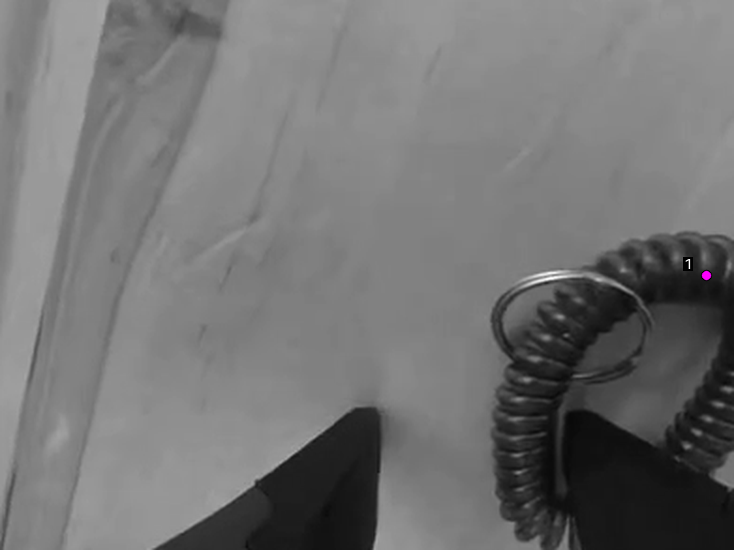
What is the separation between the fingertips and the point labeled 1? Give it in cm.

4.7

